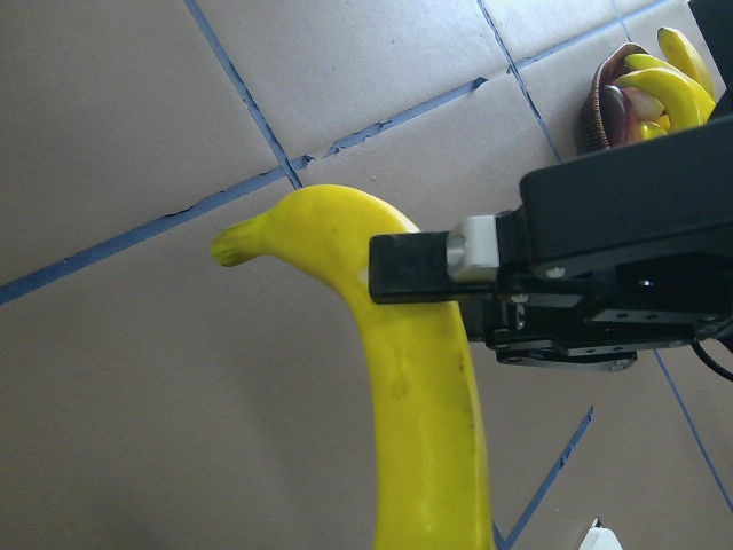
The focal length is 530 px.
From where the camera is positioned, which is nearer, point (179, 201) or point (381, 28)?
point (179, 201)

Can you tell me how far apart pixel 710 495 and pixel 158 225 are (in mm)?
794

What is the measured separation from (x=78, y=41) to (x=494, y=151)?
0.43 meters

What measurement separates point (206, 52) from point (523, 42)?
1.529ft

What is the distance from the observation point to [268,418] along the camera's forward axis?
0.39 m

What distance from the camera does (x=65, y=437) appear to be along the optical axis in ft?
1.02

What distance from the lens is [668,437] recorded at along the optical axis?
0.70 m

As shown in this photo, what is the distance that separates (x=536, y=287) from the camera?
5.84 inches

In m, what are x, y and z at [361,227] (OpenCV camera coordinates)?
(-0.002, -0.018, 0.193)

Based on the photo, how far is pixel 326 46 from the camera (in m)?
0.50

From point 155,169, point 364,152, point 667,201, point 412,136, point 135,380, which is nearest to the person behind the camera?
point 667,201

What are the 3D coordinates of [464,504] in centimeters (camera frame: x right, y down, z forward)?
(3.0, 7.0, 16.4)

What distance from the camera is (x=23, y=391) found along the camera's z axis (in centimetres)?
30.3

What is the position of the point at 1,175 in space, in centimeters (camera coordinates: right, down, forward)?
(-22.1, -6.2, 32.1)

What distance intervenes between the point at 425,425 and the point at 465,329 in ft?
0.15

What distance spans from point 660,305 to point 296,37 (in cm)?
42.6

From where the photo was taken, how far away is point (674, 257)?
151 millimetres

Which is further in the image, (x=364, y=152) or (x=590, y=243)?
(x=364, y=152)

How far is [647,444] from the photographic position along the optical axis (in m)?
0.67

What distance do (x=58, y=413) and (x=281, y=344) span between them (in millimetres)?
151

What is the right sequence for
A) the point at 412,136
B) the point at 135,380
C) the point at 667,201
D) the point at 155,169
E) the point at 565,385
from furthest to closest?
1. the point at 565,385
2. the point at 412,136
3. the point at 155,169
4. the point at 135,380
5. the point at 667,201

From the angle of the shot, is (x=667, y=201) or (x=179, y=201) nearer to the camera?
(x=667, y=201)

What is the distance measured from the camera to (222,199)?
1.325ft
